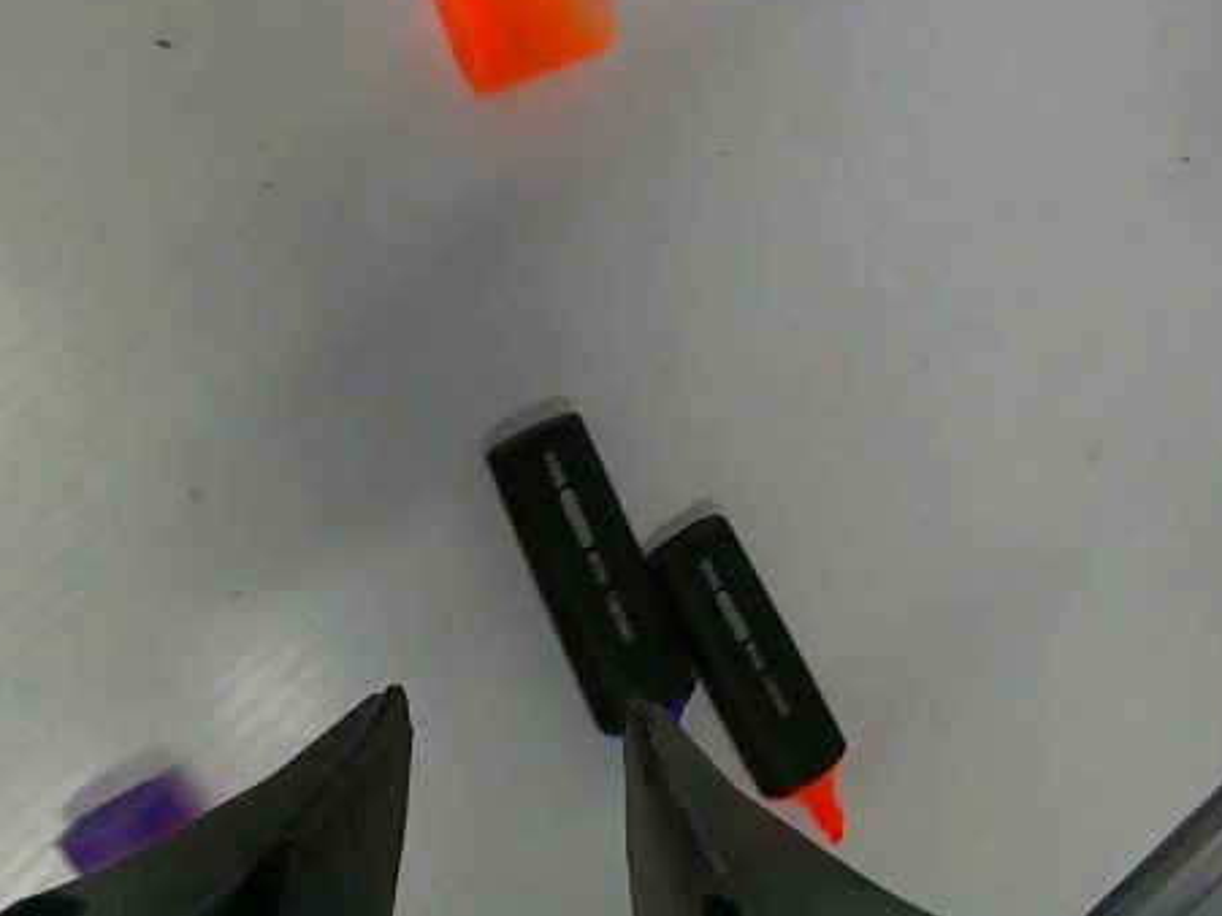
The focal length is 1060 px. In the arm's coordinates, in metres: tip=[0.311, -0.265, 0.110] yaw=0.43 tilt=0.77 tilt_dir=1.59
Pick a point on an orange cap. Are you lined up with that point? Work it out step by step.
Orange cap: pixel (527, 9)
Spot straight below the gripper: (378, 595)
Gap right in the picture ≈ 0.029 m
Gap up in the picture ≈ 0.122 m
Picture right, in the arm's axes = (cos(yaw), sin(yaw)) = (cos(0.43), sin(0.43)) = (0.909, 0.417)
Picture up, in the arm's axes = (-sin(yaw), cos(yaw)) = (-0.417, 0.909)
Move = gap right * picture right + gap up * picture up = 0.029 * (0.909, 0.417) + 0.122 * (-0.417, 0.909) = (-0.025, 0.123) m
Goal = tip + move = (0.311, -0.265) + (-0.025, 0.123) = (0.286, -0.142) m
Length of the move = sqrt((-0.025)^2 + 0.123^2) = 0.126 m
Lined up (within 0.02 m)? 0.126 >= 0.02, so no
